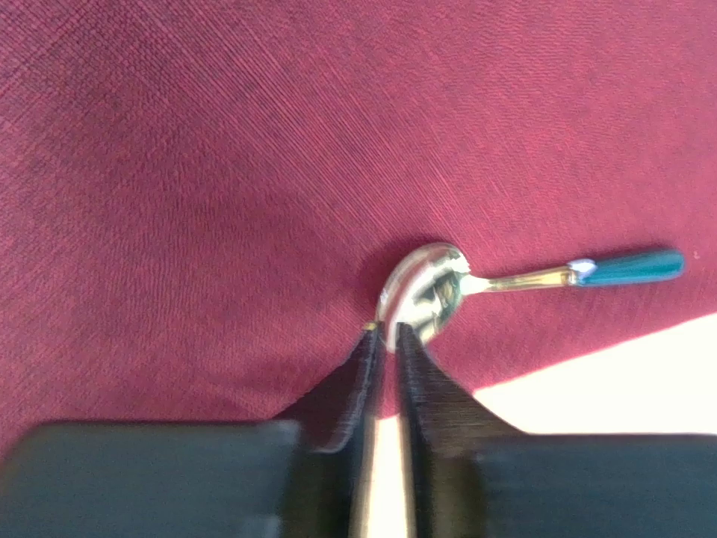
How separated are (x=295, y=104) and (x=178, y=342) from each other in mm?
77

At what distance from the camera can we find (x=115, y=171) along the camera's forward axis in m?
0.119

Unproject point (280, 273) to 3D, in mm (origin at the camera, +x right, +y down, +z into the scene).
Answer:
(-24, 2, 151)

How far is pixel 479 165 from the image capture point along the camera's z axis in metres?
0.166

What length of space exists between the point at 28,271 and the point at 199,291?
0.040 meters

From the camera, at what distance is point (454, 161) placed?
161 millimetres

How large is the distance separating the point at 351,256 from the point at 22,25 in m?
0.098

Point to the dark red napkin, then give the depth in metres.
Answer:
[188, 168], 0.126 metres

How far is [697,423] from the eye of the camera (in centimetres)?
39.4

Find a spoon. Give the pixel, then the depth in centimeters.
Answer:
[491, 280], 19.3 centimeters

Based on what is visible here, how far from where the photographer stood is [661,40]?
7.06 inches

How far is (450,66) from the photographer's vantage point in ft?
0.477

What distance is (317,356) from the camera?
0.172 meters

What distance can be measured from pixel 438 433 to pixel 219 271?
0.092 m

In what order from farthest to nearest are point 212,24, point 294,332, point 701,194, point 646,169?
point 701,194
point 646,169
point 294,332
point 212,24

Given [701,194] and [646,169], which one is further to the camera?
[701,194]

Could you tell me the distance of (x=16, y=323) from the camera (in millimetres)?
125

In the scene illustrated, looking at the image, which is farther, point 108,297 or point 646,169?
point 646,169

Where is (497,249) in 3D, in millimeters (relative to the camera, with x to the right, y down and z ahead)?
(54, -8, 187)
